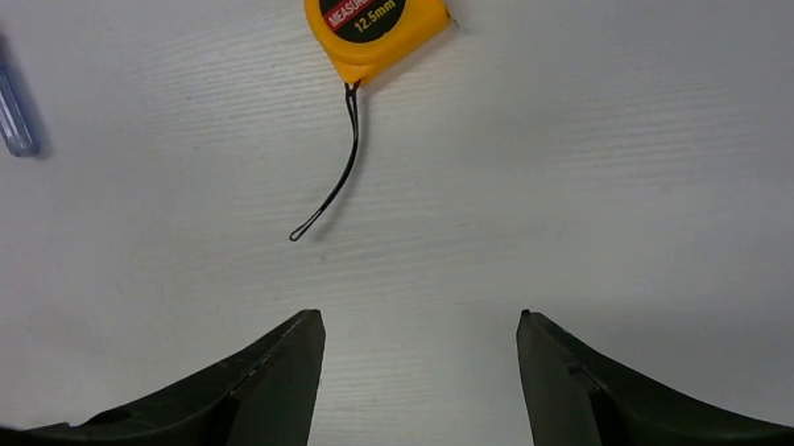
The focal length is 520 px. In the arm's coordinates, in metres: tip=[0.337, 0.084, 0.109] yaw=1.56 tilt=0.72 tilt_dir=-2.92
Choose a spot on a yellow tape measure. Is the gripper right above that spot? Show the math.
Yellow tape measure: at (372, 4)
Going straight down, the gripper lands at: (465, 256)
Offset right in the picture ~ -0.038 m
Offset up in the picture ~ 0.114 m
Picture right, in the arm's axes = (cos(yaw), sin(yaw)) = (cos(1.56), sin(1.56)) = (0.011, 1.000)
Picture up, in the arm's axes = (-sin(yaw), cos(yaw)) = (-1.000, 0.011)
Move = offset right * picture right + offset up * picture up = -0.038 * (0.011, 1.000) + 0.114 * (-1.000, 0.011) = (-0.114, -0.037) m
New position = tip + move = (0.337, 0.084) + (-0.114, -0.037) = (0.223, 0.047) m
Distance to move = sqrt((-0.114)**2 + (-0.037)**2) = 0.120 m
Lined up (within 0.02 m)? 0.120 >= 0.02, so no
